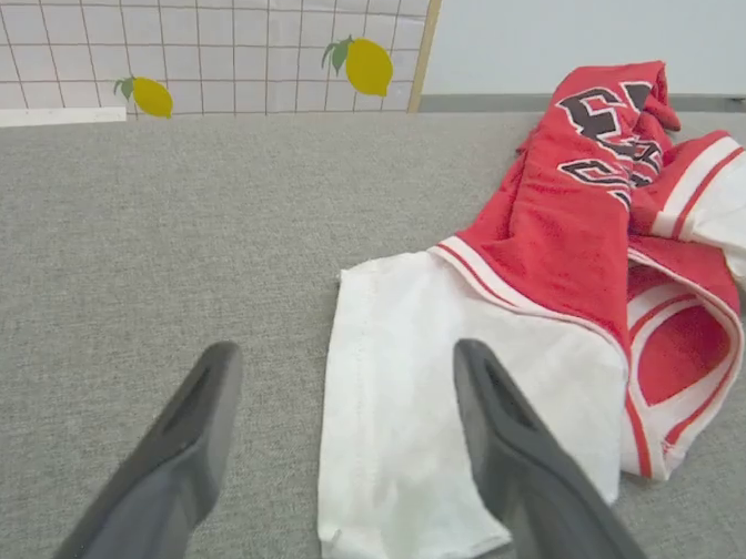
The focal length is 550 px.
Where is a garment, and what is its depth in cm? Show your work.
Position in the image: (575, 331)
Endpoints: (444, 241), (649, 477)
Size in pixels = √((649 - 444)² + (477 - 241)²) = 313 px
Real size ≈ 11.4 cm
Distance from the camera = focal length · real size / size in pixels = 550 · 11.4 / 313 = 20.0 cm
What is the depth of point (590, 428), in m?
0.172
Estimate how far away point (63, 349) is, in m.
0.193
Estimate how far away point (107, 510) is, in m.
0.071
